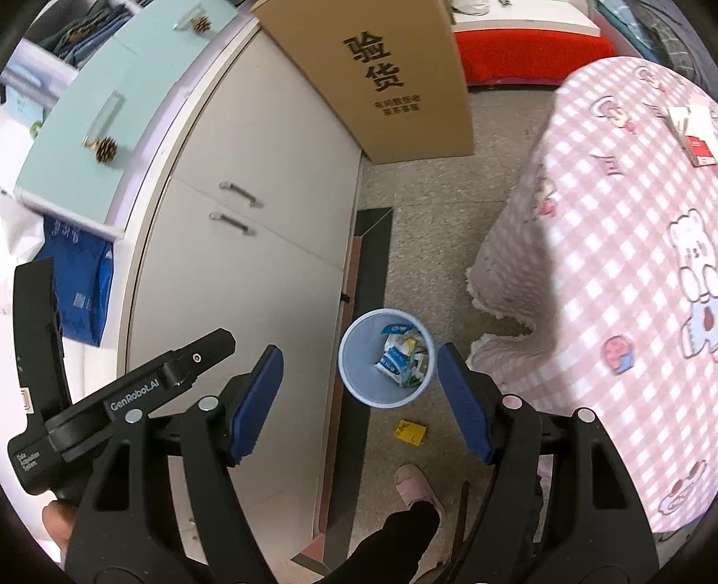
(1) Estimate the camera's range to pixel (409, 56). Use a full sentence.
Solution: From where the picture was taken, pixel (409, 56) is about 574 millimeters away.
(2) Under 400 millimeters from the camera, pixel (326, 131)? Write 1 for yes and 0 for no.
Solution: 0
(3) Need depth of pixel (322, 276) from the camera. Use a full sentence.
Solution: From the viewpoint of this photo, pixel (322, 276) is 868 millimeters away.
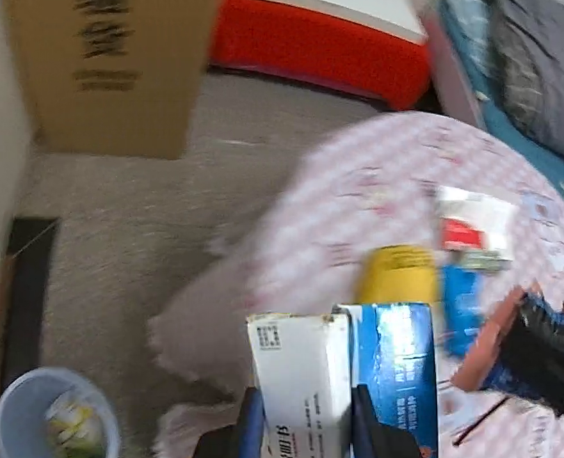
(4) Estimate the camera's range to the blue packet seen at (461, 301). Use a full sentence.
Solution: From where the picture was taken, the blue packet seen at (461, 301) is about 337 millimeters away.
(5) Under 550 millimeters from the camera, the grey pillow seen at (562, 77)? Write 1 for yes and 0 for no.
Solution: 0
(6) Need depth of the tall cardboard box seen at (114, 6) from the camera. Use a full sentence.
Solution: From the viewpoint of this photo, the tall cardboard box seen at (114, 6) is 645 millimeters away.
